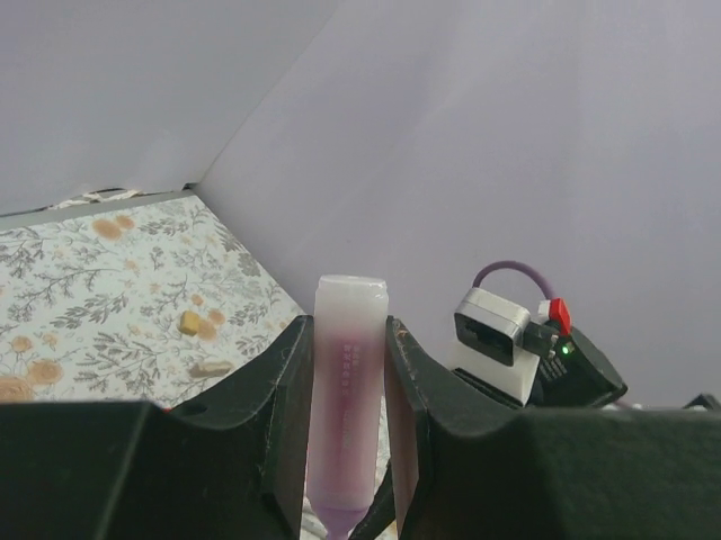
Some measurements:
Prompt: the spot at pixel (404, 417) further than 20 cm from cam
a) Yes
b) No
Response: b

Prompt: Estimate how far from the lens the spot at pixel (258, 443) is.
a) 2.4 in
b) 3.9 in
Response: a

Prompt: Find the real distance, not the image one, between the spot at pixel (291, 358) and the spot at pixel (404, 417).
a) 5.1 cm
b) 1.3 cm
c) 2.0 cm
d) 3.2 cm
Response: d

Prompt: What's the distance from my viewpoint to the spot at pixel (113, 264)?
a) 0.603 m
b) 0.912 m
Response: a

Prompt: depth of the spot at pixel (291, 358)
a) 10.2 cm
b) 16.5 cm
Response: a

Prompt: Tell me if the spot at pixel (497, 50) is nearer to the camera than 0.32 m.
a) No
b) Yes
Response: a

